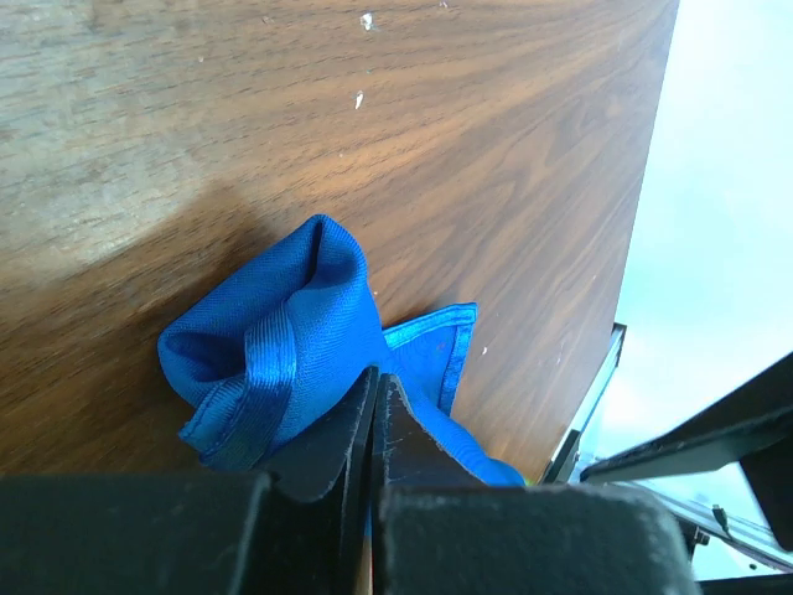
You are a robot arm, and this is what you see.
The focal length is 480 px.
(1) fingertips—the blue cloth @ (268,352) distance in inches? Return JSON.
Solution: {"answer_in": 2.1}
